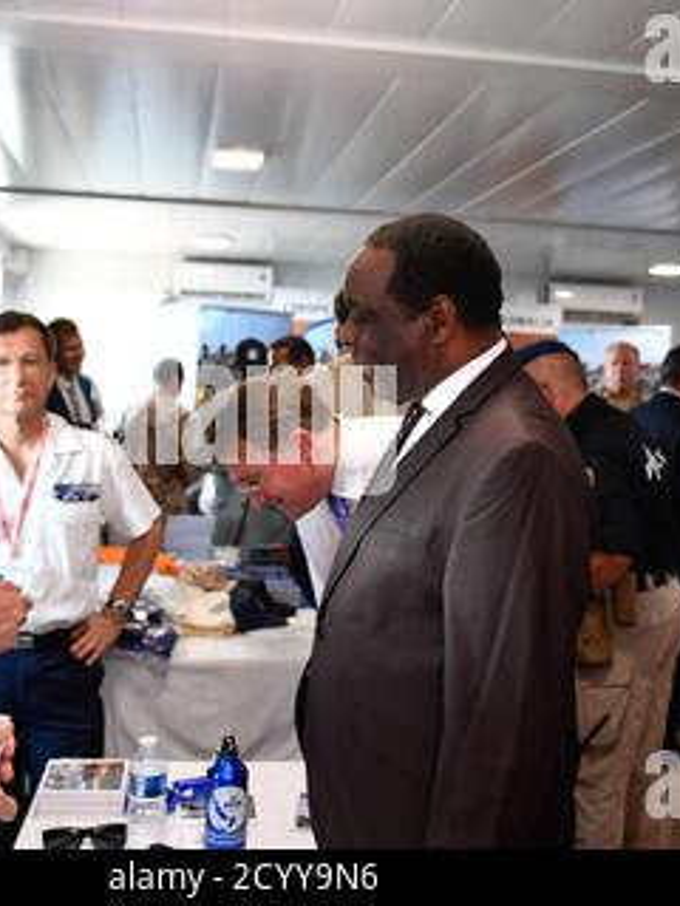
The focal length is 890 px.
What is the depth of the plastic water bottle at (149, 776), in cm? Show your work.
Edge pixels: (149, 734), (146, 817)
Actual span: about 14.9 cm
Span in the image = sqrt((149 - 146)^2 + (817 - 734)^2) = 83 px
Distance = focal length * actual span / span in the image = 890 * 14.9 / 83 = 159.8 cm
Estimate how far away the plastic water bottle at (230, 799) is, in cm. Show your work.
Edge pixels: (229, 734), (226, 849)
Actual span: about 18.8 cm
Span in the image = sqrt((229 - 226)^2 + (849 - 734)^2) = 115 px
Distance = focal length * actual span / span in the image = 890 * 18.8 / 115 = 145.5 cm
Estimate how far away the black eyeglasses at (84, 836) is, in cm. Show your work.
Edge pixels: (41, 836), (127, 835)
Actual span: about 14.0 cm
Span in the image = sqrt((127 - 41)^2 + (836 - 835)^2) = 86 px
Distance = focal length * actual span / span in the image = 890 * 14.0 / 86 = 144.9 cm
